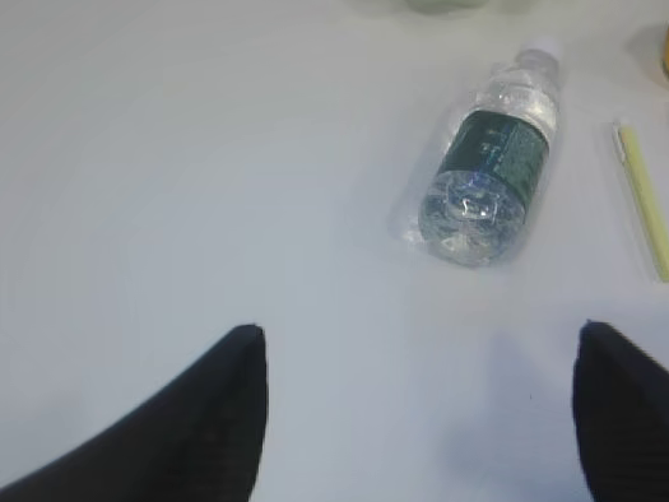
How broad is the bottle near (474, 210)? Tell me briefly.

Just about 5.7 cm.

which is nearer, the bottle near (474, 210) or the yellow-green pen
Tell me briefly.

Going with the bottle.

